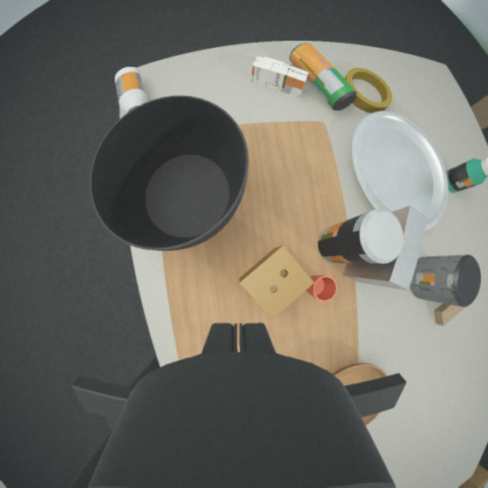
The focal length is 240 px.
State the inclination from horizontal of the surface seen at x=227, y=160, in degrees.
73
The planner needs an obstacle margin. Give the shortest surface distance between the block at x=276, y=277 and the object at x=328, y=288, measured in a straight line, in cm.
1
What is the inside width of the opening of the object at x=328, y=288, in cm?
3
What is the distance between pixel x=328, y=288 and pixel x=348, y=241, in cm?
10
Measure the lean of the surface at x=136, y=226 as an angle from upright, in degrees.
13
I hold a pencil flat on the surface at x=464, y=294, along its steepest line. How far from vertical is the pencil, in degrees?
90
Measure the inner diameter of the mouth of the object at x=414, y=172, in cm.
21
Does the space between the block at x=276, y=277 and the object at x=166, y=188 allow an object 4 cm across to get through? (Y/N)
Y
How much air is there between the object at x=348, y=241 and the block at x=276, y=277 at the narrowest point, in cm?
4
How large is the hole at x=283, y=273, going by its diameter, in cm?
1
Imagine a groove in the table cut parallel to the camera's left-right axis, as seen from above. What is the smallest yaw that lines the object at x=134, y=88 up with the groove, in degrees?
68
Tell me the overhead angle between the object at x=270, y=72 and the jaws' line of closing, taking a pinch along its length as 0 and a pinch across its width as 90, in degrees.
20
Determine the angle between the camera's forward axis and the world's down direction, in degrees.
4
